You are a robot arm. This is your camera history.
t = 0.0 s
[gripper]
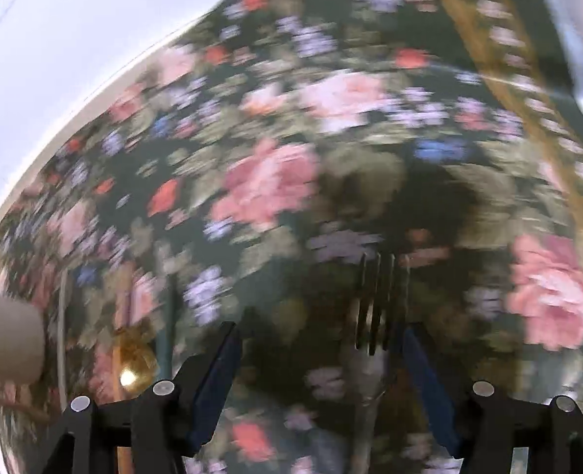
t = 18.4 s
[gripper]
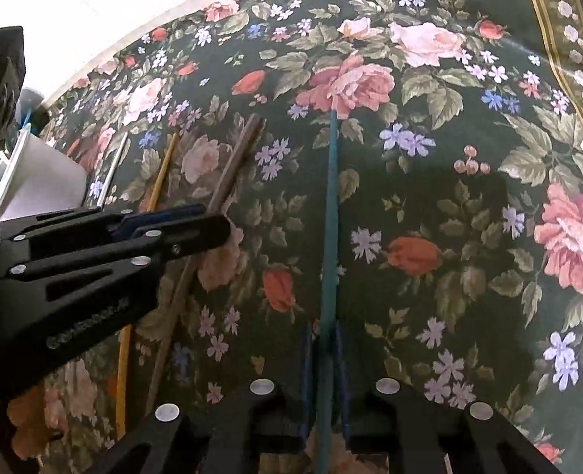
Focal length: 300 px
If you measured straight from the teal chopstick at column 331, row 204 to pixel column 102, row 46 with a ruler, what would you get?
Around 42.6 cm
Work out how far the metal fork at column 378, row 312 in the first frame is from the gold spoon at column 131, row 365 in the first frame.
Around 13.7 cm
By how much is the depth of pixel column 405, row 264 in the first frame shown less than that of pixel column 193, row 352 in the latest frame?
3.3 cm
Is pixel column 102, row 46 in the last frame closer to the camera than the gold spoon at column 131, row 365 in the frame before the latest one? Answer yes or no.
No
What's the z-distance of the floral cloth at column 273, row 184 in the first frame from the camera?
Around 16.4 cm
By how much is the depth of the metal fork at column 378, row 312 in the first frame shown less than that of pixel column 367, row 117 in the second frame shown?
4.0 cm
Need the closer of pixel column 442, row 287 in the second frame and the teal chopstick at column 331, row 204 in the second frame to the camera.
Pixel column 442, row 287 in the second frame
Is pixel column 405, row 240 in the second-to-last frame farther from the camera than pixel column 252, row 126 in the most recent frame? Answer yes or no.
No
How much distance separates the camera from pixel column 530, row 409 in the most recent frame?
Around 8.8 cm
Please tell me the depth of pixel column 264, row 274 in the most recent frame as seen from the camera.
Around 14.5 cm
